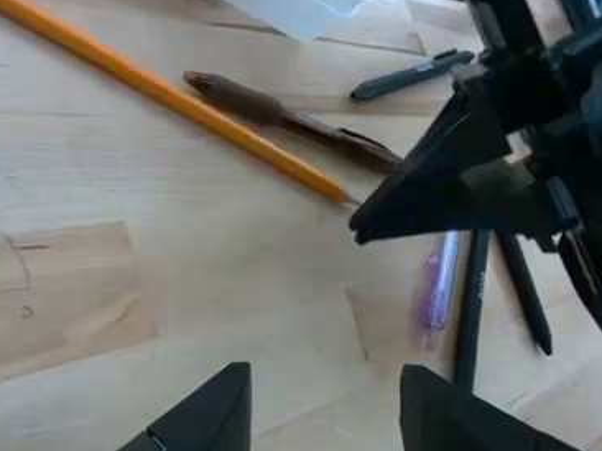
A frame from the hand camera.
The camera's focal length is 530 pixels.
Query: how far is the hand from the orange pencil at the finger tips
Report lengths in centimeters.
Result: About 15.2 centimeters.
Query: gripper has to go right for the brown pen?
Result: No.
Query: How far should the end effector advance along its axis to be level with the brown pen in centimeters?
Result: About 15.4 centimeters.
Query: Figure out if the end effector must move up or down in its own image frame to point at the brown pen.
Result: Up.
